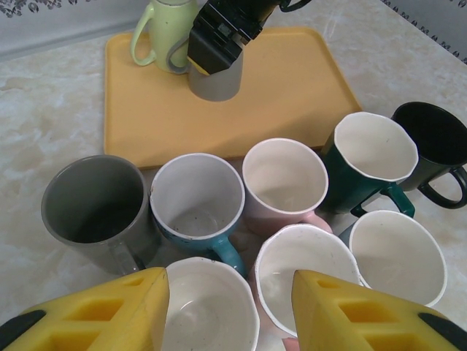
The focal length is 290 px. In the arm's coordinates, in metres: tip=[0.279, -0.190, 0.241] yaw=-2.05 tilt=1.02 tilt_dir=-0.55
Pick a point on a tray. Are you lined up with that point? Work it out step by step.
Tray: at (295, 95)
Where the gripper would land if lowered straight down: (206, 328)
Gap right in the picture ≈ 0.129 m
Gap up in the picture ≈ 0.333 m
Picture right, in the arm's axes = (cos(yaw), sin(yaw)) = (cos(-2.05), sin(-2.05)) = (-0.461, -0.887)
Picture up, in the arm's axes = (-sin(yaw), cos(yaw)) = (0.887, -0.461)
Move = gap right * picture right + gap up * picture up = 0.129 * (-0.461, -0.887) + 0.333 * (0.887, -0.461) = (0.236, -0.268) m
Goal = tip + move = (0.279, -0.190) + (0.236, -0.268) = (0.515, -0.458) m
Distance to move = sqrt(0.236^2 + (-0.268)^2) = 0.357 m
Lined up (within 0.02 m)? 0.357 >= 0.02, so no
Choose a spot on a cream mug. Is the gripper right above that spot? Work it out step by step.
Cream mug: at (169, 17)
Where the gripper would land if lowered straight down: (206, 328)
Gap right in the picture ≈ -0.069 m
Gap up in the picture ≈ 0.365 m
Picture right, in the arm's axes = (cos(yaw), sin(yaw)) = (cos(-2.05), sin(-2.05)) = (-0.461, -0.887)
Picture up, in the arm's axes = (-sin(yaw), cos(yaw)) = (0.887, -0.461)
Move = gap right * picture right + gap up * picture up = -0.069 * (-0.461, -0.887) + 0.365 * (0.887, -0.461) = (0.356, -0.107) m
Goal = tip + move = (0.279, -0.190) + (0.356, -0.107) = (0.635, -0.297) m
Distance to move = sqrt(0.356^2 + (-0.107)^2) = 0.372 m
Lined up (within 0.02 m)? 0.372 >= 0.02, so no
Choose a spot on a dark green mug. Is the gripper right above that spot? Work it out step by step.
Dark green mug: at (368, 153)
Where the gripper would land if lowered straight down: (206, 328)
Gap right in the picture ≈ 0.176 m
Gap up in the picture ≈ 0.176 m
Picture right, in the arm's axes = (cos(yaw), sin(yaw)) = (cos(-2.05), sin(-2.05)) = (-0.461, -0.887)
Picture up, in the arm's axes = (-sin(yaw), cos(yaw)) = (0.887, -0.461)
Move = gap right * picture right + gap up * picture up = 0.176 * (-0.461, -0.887) + 0.176 * (0.887, -0.461) = (0.075, -0.237) m
Goal = tip + move = (0.279, -0.190) + (0.075, -0.237) = (0.354, -0.427) m
Distance to move = sqrt(0.075^2 + (-0.237)^2) = 0.249 m
Lined up (within 0.02 m)? 0.249 >= 0.02, so no
